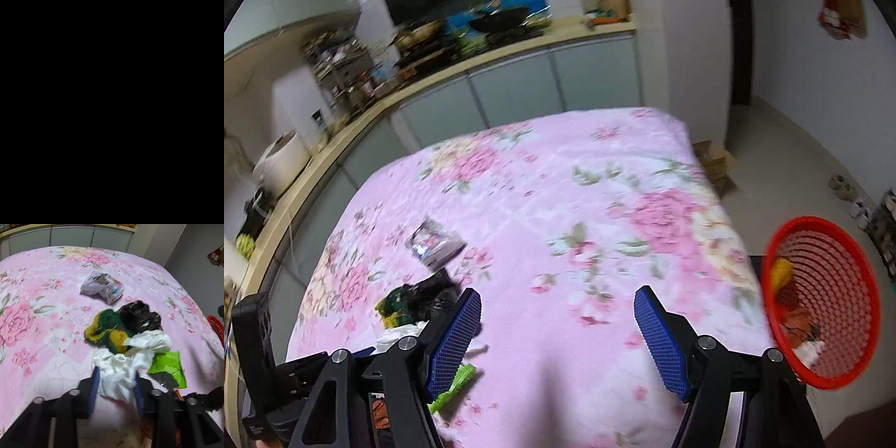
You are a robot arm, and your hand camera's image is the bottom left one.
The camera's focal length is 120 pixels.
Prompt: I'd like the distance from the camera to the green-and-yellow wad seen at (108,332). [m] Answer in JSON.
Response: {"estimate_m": 0.141}

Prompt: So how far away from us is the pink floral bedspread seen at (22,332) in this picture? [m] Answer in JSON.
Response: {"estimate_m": 0.131}

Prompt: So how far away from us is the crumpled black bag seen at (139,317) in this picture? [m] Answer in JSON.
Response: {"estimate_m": 0.139}

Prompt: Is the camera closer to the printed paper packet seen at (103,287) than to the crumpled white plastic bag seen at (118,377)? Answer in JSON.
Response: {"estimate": false}

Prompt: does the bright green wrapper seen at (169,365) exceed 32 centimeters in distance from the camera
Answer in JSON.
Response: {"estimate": false}

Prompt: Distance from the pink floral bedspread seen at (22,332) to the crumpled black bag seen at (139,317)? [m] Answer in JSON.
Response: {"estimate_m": 0.155}

